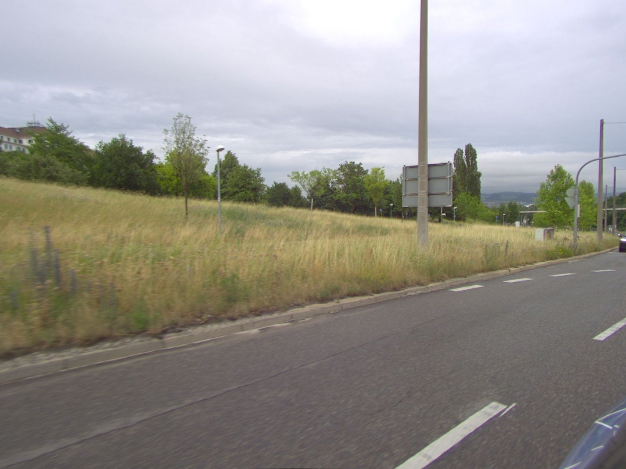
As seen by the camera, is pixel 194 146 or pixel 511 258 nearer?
pixel 511 258

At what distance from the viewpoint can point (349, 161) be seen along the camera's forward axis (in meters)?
78.2

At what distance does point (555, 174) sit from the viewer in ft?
142

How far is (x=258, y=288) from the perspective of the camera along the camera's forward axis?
6.72m

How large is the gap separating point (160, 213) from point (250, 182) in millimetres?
29534

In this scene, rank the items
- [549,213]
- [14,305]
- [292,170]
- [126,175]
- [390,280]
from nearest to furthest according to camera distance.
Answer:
[14,305] → [390,280] → [292,170] → [549,213] → [126,175]

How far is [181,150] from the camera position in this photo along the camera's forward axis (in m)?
19.5

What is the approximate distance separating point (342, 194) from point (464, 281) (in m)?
63.7

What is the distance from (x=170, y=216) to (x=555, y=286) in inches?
648

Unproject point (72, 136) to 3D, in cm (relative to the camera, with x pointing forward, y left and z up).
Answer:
(5049, 3220, 1263)

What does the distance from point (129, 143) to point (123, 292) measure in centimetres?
5392

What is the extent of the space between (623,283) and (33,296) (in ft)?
45.3

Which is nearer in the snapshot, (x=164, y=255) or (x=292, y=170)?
(x=164, y=255)

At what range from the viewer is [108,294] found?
520 centimetres

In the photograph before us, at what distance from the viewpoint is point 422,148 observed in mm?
14263

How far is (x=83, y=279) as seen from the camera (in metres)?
6.01

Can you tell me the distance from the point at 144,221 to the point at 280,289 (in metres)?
12.4

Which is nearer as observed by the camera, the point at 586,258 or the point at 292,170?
the point at 586,258

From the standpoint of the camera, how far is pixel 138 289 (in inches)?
242

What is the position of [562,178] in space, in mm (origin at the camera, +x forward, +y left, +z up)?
(43495, -27047, 5911)

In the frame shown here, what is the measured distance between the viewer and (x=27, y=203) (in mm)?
16922

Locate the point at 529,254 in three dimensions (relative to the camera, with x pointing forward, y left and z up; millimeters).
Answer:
(18148, -9808, -869)

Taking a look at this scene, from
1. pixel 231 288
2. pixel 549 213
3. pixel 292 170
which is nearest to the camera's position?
pixel 231 288
